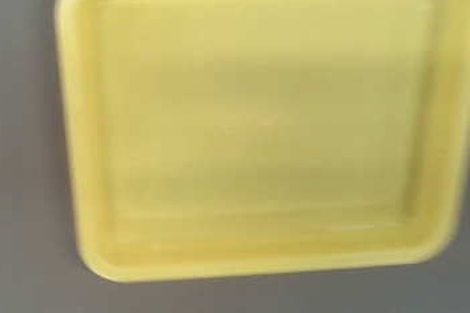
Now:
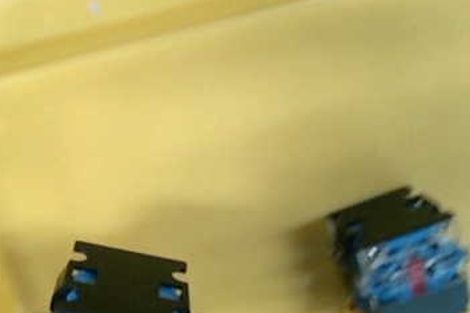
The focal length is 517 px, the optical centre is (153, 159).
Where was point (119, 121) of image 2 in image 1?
[158, 26]
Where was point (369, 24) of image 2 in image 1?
[270, 6]
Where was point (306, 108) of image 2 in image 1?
[238, 37]
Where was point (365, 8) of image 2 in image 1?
out of view
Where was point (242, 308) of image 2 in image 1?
[195, 127]
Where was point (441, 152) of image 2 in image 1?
[294, 70]
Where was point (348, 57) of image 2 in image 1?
[259, 19]
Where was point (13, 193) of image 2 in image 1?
[107, 49]
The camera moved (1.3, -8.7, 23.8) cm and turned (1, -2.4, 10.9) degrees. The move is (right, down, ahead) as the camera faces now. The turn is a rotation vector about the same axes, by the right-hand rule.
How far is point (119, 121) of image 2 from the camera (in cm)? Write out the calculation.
Same point in image 1: (158, 26)
Lens distortion: small
Without the rotation = (158, 26) rotated by (-1, 2.4, -10.9) degrees = (155, 35)
Shift in y = 35 - 121 = -86 px
Pixels from centre = 35 - 159 = -124 px
Depth = (focal length * move down - pixels from centre * move ahead) / shift = (517 * (-8.7) - (-124) * 23.8) / (-86) = (-4497.9 - (-2951.2)) / (-86) = -1546.7 / (-86) = 18.0 cm
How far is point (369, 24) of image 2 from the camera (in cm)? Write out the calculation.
Same point in image 1: (270, 6)
Lens distortion: small
Without the rotation = (270, 6) rotated by (-1, 2.4, -10.9) degrees = (262, -7)
Shift in x = 262 - 369 = -107 px
Pixels from centre = 262 - 153 = 109 px
Depth = (focal length * move right - pixels from centre * move ahead) / shift = (517 * 1.3 - 109 * 23.8) / (-107) = (672.1 - 2594.2) / (-107) = -1922.1 / (-107) = 18.0 cm
